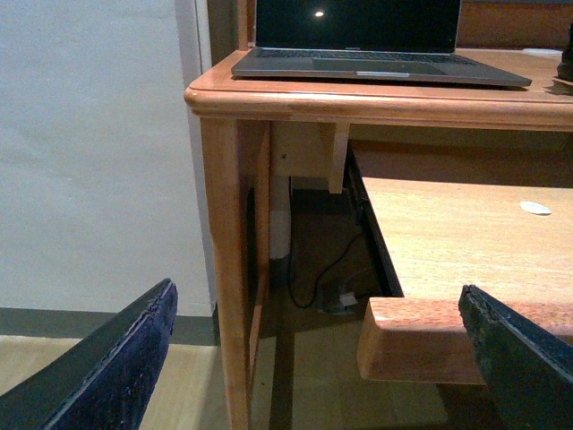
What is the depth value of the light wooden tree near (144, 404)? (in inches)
No light wooden tree in view, so I can't say.
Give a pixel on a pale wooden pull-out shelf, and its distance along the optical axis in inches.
(466, 233), 10.9 inches
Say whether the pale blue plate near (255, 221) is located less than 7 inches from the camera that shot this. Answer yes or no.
There isn't a pale blue plate in this view.
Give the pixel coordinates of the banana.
I can't see the banana here.
